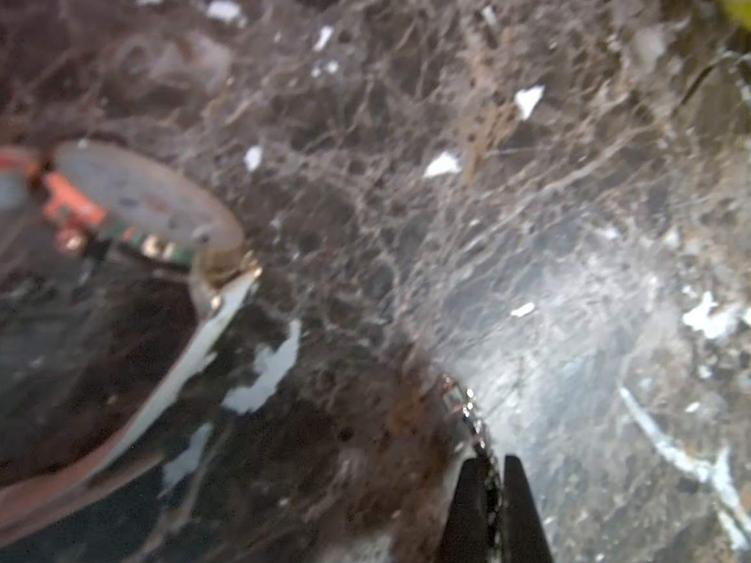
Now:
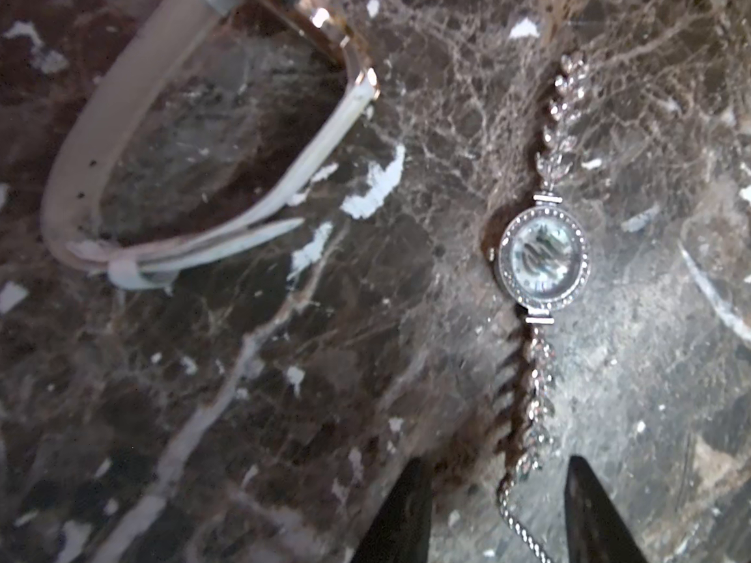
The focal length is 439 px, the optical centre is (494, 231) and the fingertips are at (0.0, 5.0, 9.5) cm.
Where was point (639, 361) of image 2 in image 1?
[576, 514]
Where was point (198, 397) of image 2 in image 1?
out of view
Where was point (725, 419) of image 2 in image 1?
[666, 556]
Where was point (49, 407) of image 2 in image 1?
out of view
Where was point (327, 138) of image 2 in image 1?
[182, 371]
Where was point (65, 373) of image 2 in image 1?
out of view
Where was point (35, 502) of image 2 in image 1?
out of view
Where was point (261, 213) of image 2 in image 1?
[105, 462]
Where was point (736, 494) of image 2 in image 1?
out of view
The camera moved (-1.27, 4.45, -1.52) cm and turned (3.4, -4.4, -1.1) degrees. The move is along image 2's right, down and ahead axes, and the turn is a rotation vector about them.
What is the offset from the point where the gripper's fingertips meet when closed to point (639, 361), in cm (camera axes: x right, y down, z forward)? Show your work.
In image 1: (576, 514)
Lens distortion: small
Corrected for the turn = (576, 514) rotated by (-3.4, 4.4, 1.1) degrees = (610, 560)
Parallax in y = 560 - 361 = 199 px
Pixels from centre = 560 - 231 = 329 px
Depth = (focal length * move down - pixels from centre * move ahead) / parallax = (439 * 4.45 - 329 * (-1.52)) / 199 = (1953.55 - (-500.08)) / 199 = 2453.63 / 199 = 12.3 cm
Right of the camera ≈ 4.1 cm
Down from the camera ≈ 3.4 cm
From the fingertips = (right, down, depth) - fingertips = (4.1, 3.4, 12.3) - (0.0, 5.0, 9.5) = (4.1, -1.6, 2.8) cm
Between the fingers? no
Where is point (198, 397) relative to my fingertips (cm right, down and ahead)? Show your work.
In image 1: out of view, so can't triangulate
Estimated depth ≈ 10.2 cm
Right of the camera ≈ -6.9 cm
Down from the camera ≈ 3.6 cm
From the fingertips = (right, down, depth) - fingertips = (-6.9, 3.6, 10.2) - (0.0, 5.0, 9.5) = (-6.9, -1.4, 0.7) cm
Between the fingers? no
